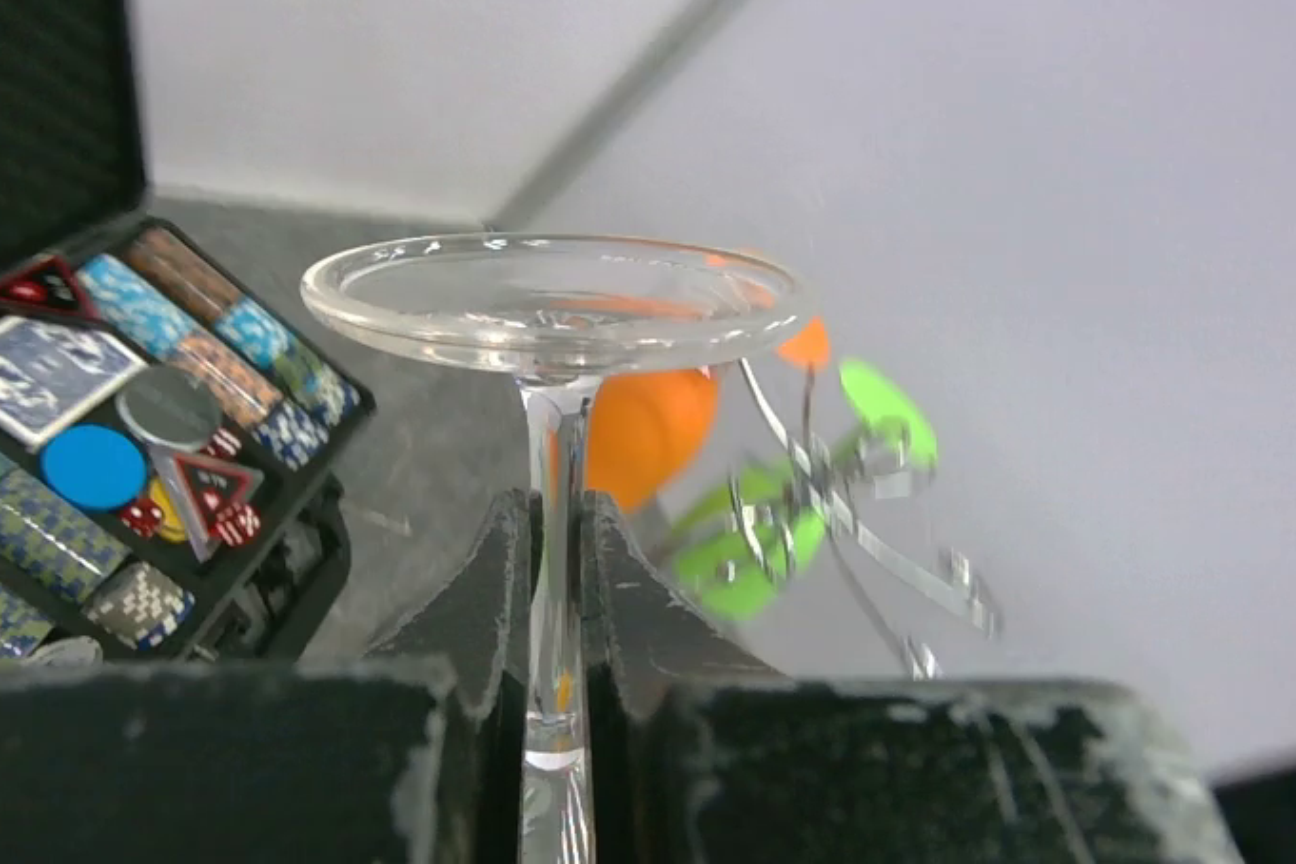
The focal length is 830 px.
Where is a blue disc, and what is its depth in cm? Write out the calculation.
Position in the image: (92, 463)
Opposite edges: (61, 434), (128, 501)
Span in pixels = √((128 − 61)² + (501 − 434)²) = 95 px
Real span ≈ 5.0 cm
Distance = focal length × real span / span in pixels = 830 × 5.0 / 95 = 43.7 cm
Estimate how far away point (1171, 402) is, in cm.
67.6
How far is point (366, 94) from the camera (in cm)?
73.4
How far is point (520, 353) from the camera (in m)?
0.091
